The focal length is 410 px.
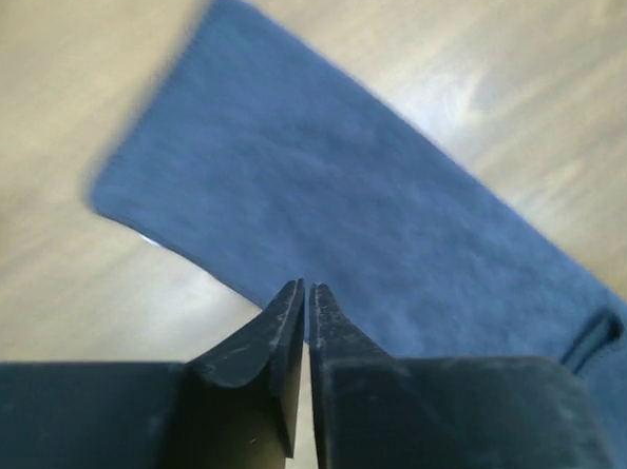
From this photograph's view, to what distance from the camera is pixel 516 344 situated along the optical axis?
0.264m

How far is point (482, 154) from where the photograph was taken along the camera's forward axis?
0.258 metres

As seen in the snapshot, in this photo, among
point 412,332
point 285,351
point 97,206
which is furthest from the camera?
point 412,332

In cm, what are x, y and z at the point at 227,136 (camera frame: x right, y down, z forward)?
(-5.0, -5.7, 24.2)

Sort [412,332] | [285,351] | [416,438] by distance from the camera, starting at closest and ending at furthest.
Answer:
[416,438], [285,351], [412,332]

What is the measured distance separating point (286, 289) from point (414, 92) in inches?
6.81

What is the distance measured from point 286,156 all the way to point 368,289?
9.5cm

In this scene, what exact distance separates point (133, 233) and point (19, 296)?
73 millimetres

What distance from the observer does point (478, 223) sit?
25.7 cm

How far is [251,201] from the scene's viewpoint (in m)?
0.245

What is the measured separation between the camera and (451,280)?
0.258 metres

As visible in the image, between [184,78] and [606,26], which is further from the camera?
[606,26]

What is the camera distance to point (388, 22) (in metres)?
0.249

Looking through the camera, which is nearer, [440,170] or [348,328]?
[348,328]

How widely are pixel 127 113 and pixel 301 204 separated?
11.2 cm

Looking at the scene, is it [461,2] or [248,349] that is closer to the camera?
[248,349]

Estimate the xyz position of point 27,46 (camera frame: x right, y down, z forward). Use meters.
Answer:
(-0.158, -0.104, 0.232)

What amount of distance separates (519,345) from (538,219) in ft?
0.272

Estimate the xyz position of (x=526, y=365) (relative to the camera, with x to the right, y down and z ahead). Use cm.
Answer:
(1.8, 1.1, 3.4)

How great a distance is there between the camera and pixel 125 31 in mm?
236

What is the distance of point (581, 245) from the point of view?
0.266 meters

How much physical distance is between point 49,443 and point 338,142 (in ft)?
0.753

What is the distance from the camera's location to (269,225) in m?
0.246
